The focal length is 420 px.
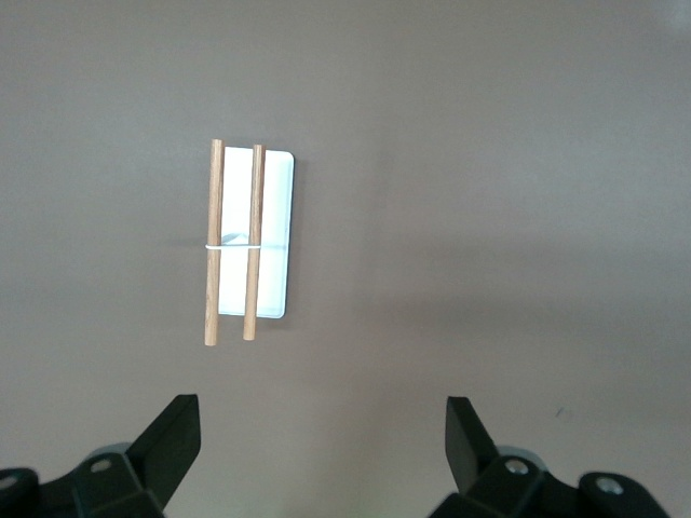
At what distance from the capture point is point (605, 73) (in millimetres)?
586

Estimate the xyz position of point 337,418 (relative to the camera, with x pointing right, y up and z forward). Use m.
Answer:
(-0.018, -0.244, 0.659)

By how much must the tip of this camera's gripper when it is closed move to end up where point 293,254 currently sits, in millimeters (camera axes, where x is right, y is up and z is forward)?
(-72, 76, 453)

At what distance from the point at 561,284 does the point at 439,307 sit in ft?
0.619

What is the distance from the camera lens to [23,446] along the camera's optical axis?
656 millimetres

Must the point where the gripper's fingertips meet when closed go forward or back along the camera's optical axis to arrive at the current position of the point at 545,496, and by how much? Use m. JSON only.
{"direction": "back", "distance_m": 0.066}

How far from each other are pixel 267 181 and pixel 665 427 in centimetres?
73.7

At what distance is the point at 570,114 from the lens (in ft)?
1.948

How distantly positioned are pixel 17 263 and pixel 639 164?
0.926 meters

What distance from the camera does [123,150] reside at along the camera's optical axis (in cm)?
59.1

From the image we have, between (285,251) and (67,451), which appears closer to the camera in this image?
(285,251)

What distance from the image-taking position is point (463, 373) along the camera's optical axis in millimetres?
651

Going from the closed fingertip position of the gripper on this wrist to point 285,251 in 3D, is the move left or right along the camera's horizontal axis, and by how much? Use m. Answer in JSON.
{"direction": "left", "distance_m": 0.081}

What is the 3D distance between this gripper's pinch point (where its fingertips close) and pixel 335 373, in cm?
49.5

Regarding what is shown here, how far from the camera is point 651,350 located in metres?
0.650

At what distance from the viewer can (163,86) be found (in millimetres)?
578

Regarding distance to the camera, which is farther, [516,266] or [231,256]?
[516,266]

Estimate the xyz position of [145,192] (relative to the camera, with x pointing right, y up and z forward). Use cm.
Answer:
(-29.4, 10.2, 60.0)

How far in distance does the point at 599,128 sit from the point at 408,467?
1.946 feet

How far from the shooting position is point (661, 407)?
665mm

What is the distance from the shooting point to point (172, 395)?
0.649 m

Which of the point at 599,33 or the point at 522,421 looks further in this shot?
the point at 522,421

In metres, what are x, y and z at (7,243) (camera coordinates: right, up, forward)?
(-0.501, 0.030, 0.607)

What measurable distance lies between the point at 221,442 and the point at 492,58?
0.705 meters

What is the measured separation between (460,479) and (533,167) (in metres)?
0.568
